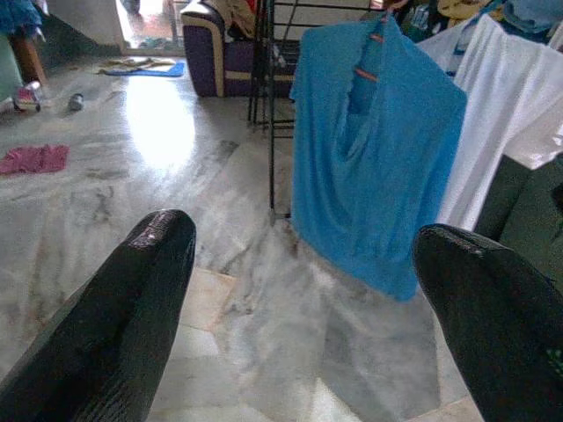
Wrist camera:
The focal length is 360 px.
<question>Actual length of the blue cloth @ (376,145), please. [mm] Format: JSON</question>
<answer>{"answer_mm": 591}</answer>
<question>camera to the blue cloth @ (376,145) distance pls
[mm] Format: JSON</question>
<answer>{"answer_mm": 751}</answer>
